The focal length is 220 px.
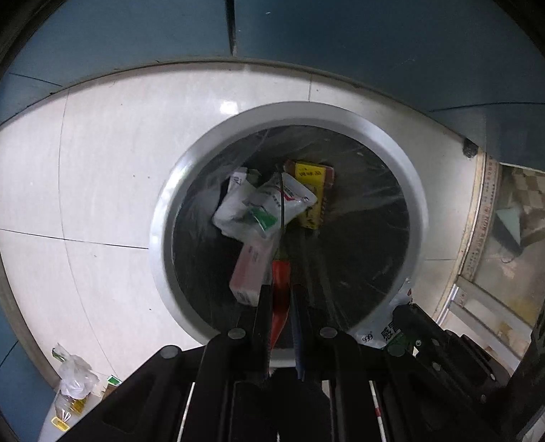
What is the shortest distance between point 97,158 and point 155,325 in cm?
39.4

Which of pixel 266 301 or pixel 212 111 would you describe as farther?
pixel 212 111

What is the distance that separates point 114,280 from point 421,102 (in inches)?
28.37

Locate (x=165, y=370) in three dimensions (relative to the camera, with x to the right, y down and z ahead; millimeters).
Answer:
(-36, 48, 53)

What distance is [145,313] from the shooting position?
41.7 cm

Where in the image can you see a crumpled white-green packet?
[256,209]

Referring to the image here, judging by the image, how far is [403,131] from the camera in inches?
14.48

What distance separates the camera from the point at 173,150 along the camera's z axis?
1.111 feet

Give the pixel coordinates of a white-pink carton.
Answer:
(250, 272)

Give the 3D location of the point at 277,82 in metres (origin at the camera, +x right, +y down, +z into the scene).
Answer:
(0.007, -0.247, 0.332)

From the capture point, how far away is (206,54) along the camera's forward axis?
24.9cm

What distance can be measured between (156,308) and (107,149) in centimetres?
35.5

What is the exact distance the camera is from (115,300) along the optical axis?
0.40 meters

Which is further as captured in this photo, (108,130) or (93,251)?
(93,251)

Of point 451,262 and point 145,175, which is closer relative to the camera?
point 145,175

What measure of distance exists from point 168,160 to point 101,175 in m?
0.15

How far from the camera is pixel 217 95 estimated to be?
12.83 inches

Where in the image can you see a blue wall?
(313,30)

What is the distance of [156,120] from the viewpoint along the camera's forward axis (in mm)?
320

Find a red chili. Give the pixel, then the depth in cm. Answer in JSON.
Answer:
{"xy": [279, 305], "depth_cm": 11.5}

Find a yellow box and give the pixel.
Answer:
[309, 190]

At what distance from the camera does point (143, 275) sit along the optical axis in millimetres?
398
